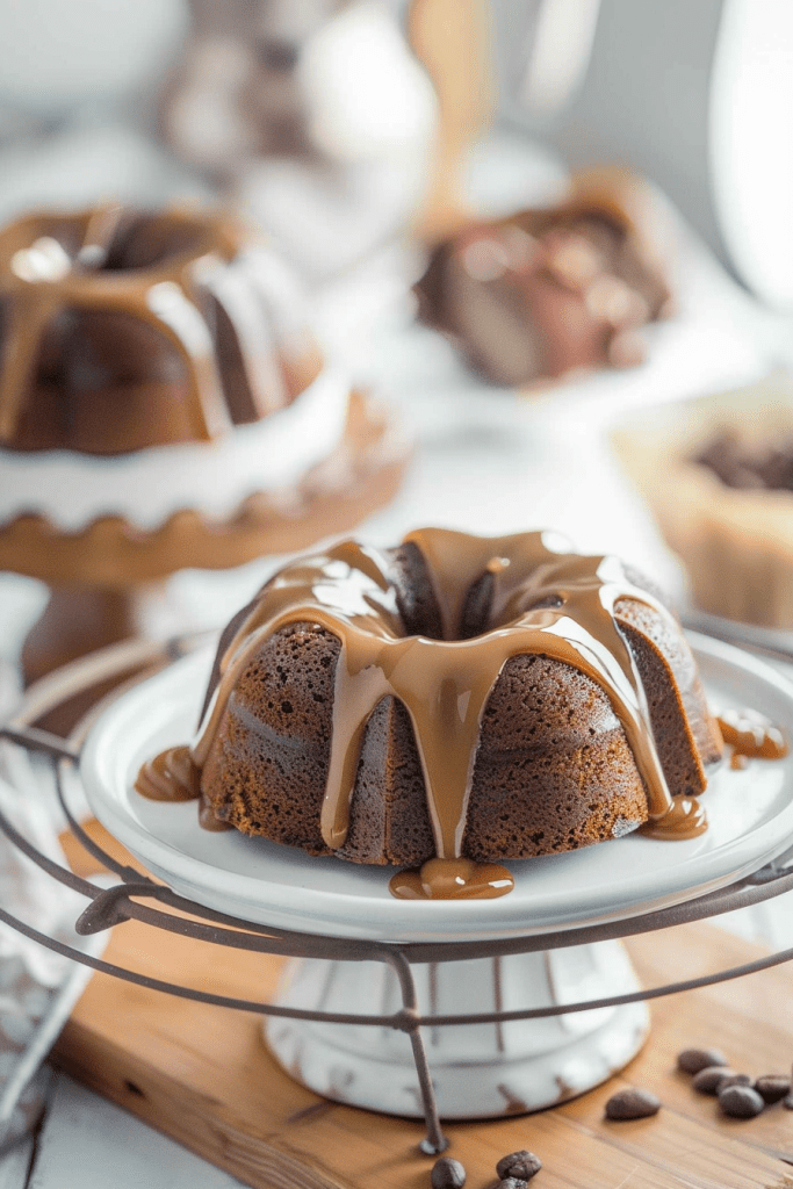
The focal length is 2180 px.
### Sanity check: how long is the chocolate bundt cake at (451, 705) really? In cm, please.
12 centimetres, roughly.

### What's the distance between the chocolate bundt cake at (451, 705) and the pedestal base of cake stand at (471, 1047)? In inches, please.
Around 3 inches, point to point.

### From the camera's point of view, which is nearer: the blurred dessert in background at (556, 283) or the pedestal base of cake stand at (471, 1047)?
It looks like the pedestal base of cake stand is nearer.

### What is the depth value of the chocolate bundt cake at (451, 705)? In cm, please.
The chocolate bundt cake at (451, 705) sits about 46 centimetres away.

